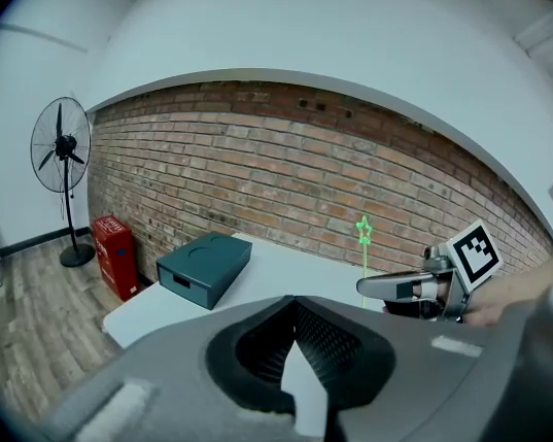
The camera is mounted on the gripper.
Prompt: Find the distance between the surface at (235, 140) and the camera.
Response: 0.654m

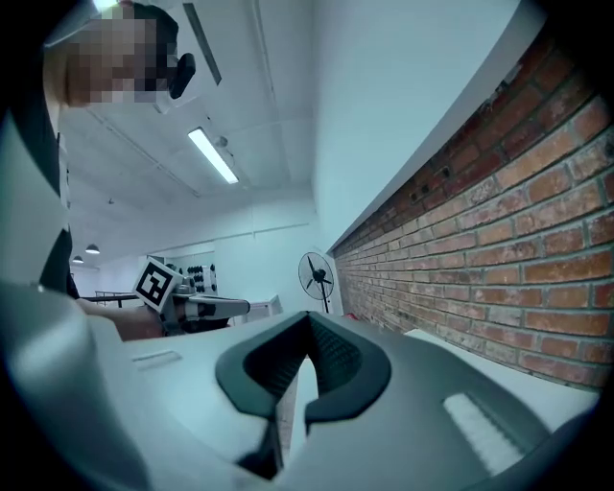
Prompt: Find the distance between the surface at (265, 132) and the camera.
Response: 1.823m

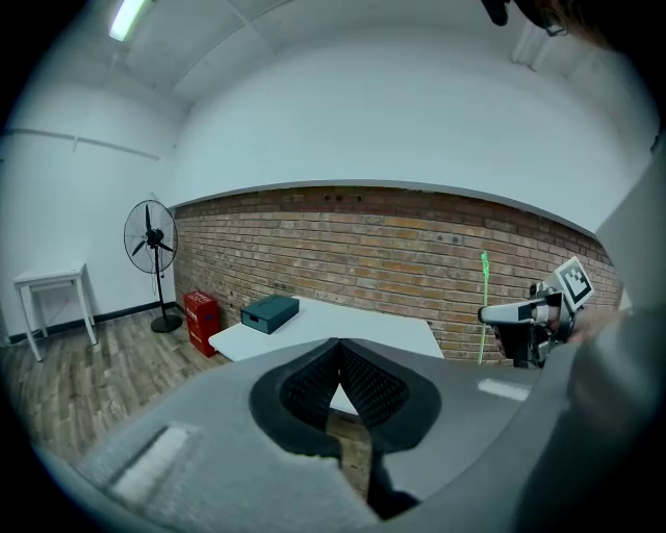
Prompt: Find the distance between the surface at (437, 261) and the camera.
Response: 0.728m

